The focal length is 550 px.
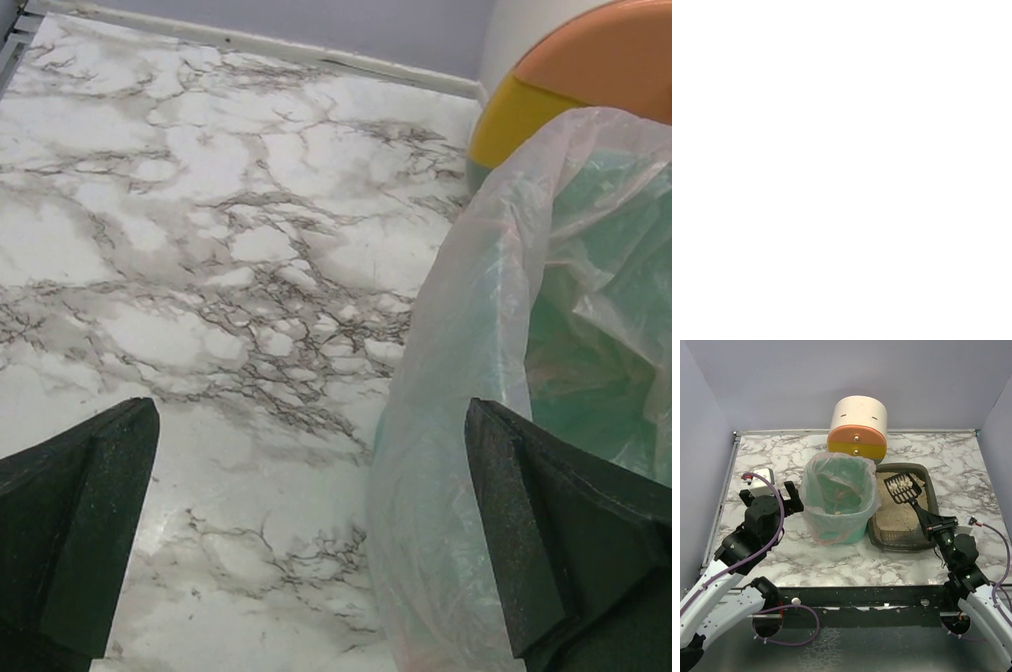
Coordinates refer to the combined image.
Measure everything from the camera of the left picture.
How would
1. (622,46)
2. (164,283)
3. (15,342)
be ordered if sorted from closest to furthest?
(622,46) → (15,342) → (164,283)

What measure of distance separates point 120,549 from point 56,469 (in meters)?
0.037

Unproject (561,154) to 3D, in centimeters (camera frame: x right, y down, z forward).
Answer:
(8.9, -7.1, 21.5)

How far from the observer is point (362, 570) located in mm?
381

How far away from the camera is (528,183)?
205 mm

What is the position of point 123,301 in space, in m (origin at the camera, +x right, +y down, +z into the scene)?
(-0.171, -0.028, 0.441)

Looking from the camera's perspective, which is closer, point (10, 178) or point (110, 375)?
point (110, 375)

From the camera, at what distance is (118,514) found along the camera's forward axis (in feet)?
0.395

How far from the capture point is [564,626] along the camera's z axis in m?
0.087

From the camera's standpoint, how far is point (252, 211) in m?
0.503

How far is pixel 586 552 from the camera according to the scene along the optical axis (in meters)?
0.079

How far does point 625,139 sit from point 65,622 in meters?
0.252

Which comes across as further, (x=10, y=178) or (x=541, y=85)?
(x=10, y=178)

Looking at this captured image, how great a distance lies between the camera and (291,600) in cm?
36.6

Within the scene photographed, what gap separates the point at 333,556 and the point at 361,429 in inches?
3.79

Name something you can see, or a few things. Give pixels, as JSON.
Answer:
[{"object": "clear bag liner", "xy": [639, 310]}]

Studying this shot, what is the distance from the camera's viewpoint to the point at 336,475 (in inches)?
16.07

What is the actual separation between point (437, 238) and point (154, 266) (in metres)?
0.260
